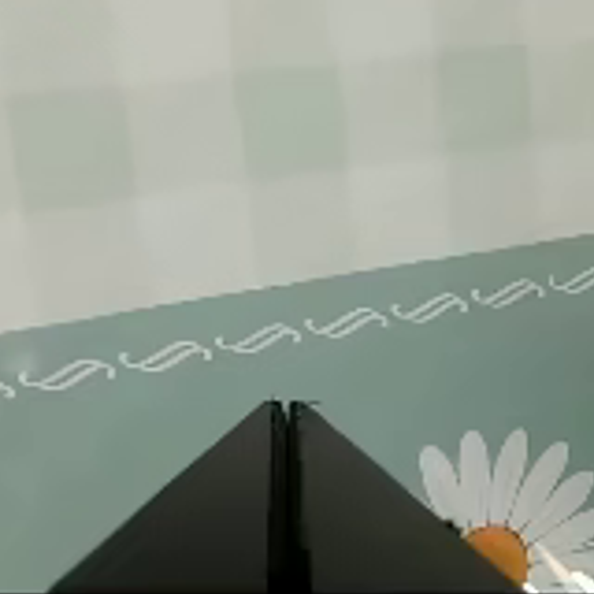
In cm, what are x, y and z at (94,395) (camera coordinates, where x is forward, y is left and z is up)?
(31.8, 7.2, -3.5)

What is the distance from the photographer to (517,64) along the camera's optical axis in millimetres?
351

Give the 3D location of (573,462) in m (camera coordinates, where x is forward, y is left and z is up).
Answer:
(0.379, -0.118, -0.070)

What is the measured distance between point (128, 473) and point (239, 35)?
0.16 m

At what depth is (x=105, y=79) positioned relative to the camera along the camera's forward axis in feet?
1.00

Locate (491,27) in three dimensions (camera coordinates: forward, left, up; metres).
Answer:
(0.345, -0.076, 0.104)

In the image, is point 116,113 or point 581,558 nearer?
point 116,113

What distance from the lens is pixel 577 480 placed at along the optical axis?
38.1 centimetres

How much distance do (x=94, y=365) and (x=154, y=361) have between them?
0.83 inches

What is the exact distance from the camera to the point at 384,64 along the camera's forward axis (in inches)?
13.18

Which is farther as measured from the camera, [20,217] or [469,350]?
[469,350]

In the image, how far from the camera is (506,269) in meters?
0.36

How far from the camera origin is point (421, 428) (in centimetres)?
35.8

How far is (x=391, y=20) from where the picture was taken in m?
0.33

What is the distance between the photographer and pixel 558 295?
0.37 m

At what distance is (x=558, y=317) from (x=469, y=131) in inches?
3.40

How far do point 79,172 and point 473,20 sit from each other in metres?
0.16

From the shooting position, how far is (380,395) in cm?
35.1

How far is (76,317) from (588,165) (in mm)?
213

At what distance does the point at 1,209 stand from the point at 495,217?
0.19 m
